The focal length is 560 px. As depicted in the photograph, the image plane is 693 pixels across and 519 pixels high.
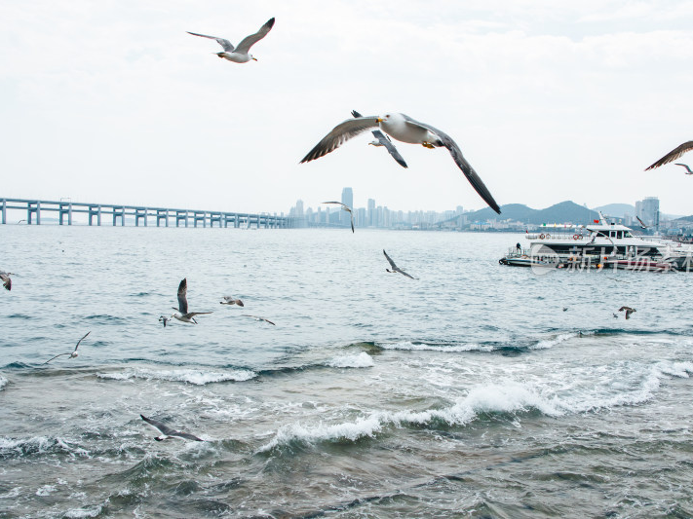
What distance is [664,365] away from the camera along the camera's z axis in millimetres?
14637

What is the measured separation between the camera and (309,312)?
81.3 ft

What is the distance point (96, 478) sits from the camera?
7921 millimetres

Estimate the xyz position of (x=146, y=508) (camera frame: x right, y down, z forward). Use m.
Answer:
(-2.54, 3.17, 7.17)

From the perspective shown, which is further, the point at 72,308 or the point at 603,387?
the point at 72,308

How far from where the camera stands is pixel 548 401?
1160 centimetres

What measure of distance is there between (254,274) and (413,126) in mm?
39574

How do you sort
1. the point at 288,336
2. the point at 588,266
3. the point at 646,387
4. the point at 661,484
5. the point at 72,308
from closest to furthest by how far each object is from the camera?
the point at 661,484 < the point at 646,387 < the point at 288,336 < the point at 72,308 < the point at 588,266

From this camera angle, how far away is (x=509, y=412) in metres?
11.0

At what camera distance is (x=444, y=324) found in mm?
21823

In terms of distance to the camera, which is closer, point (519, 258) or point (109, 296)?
point (109, 296)

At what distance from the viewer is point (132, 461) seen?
846cm

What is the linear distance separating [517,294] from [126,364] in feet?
80.5

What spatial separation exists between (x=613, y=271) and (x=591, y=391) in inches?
1674

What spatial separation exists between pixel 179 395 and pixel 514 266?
4944 centimetres

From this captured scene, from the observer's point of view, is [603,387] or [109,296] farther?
[109,296]

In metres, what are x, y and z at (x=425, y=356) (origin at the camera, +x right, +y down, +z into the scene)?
(2.24, 2.77, 15.87)

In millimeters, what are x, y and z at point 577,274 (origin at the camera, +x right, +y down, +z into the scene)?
(20476, 1298, 49256)

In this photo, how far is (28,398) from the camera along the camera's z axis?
11.4 m

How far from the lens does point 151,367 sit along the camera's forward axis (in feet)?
46.7

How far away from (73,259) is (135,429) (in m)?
48.6

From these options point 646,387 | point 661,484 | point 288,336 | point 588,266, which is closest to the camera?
point 661,484

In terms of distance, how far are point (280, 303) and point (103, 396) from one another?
1624cm
